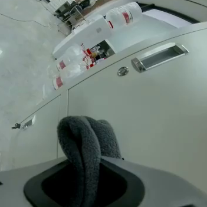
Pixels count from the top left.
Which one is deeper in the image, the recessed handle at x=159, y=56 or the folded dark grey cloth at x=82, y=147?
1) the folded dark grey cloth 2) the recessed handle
2)
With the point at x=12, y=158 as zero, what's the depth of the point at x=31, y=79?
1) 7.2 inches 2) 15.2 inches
2)
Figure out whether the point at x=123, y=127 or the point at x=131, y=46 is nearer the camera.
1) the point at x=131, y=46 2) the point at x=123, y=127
2)
